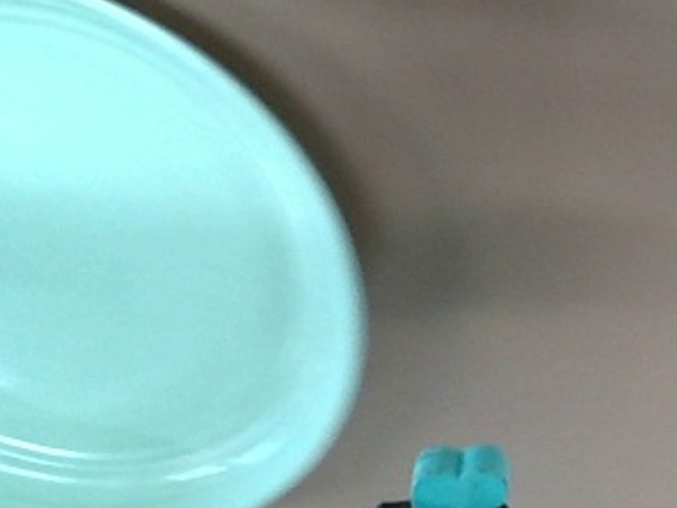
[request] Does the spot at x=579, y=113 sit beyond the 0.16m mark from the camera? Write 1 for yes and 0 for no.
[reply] 1
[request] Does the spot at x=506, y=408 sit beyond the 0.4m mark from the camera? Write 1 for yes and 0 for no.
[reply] 0
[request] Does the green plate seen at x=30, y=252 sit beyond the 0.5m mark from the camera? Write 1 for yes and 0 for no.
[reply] 0
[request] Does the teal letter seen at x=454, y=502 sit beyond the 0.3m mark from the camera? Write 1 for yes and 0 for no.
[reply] 0
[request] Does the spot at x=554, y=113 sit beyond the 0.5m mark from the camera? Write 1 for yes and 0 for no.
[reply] 0
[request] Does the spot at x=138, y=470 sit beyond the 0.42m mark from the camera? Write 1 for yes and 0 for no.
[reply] 0
